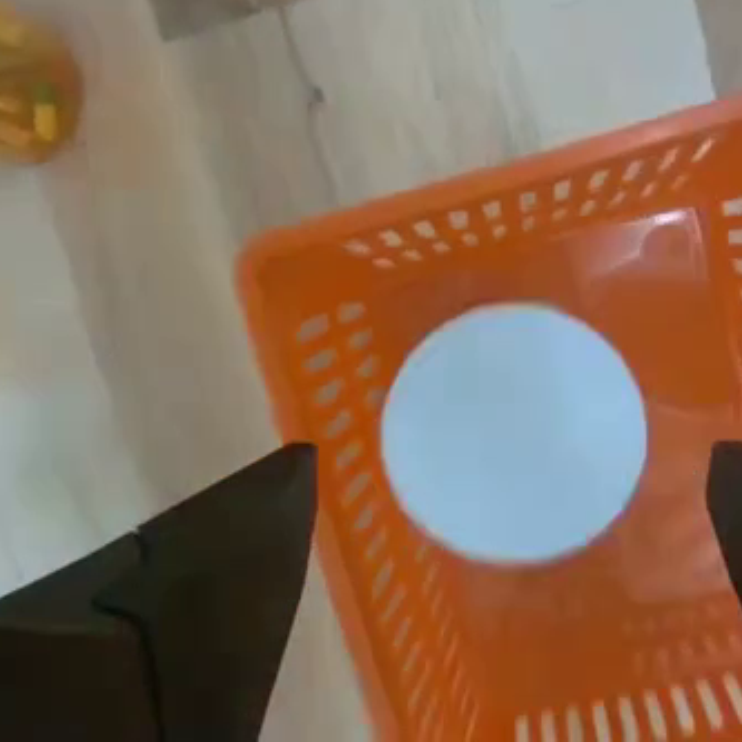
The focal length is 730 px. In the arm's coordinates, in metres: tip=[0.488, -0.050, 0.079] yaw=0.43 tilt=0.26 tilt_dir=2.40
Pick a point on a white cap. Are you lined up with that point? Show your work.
White cap: pixel (515, 411)
Going straight down, the gripper lands at: (516, 449)
Error right in the picture ≈ 0.000 m
Error up in the picture ≈ 0.007 m
Picture right, in the arm's axes = (cos(yaw), sin(yaw)) = (cos(0.43), sin(0.43)) = (0.909, 0.417)
Picture up, in the arm's axes = (-sin(yaw), cos(yaw)) = (-0.417, 0.909)
Move = error right × picture right + error up × picture up = 0.000 × (0.909, 0.417) + 0.007 × (-0.417, 0.909) = (-0.003, 0.006) m
Target = tip + move = (0.488, -0.050) + (-0.003, 0.006) = (0.485, -0.044) m
Length of the move = √((-0.003)² + 0.006²) = 0.007 m
Lined up (within 0.02 m)? 0.007 < 0.02, so yes
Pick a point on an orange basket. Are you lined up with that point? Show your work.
Orange basket: pixel (682, 228)
Going straight down, the gripper lands at: (516, 449)
Error right in the picture ≈ 0.040 m
Error up in the picture ≈ 0.039 m
Picture right, in the arm's axes = (cos(yaw), sin(yaw)) = (cos(0.43), sin(0.43)) = (0.909, 0.417)
Picture up, in the arm's axes = (-sin(yaw), cos(yaw)) = (-0.417, 0.909)
Move = error right × picture right + error up × picture up = 0.040 × (0.909, 0.417) + 0.039 × (-0.417, 0.909) = (0.020, 0.052) m
Target = tip + move = (0.488, -0.050) + (0.020, 0.052) = (0.508, 0.002) m
Length of the move = √(0.020² + 0.052²) = 0.056 m
Lined up (within 0.02 m)? 0.056 ≥ 0.02, so no
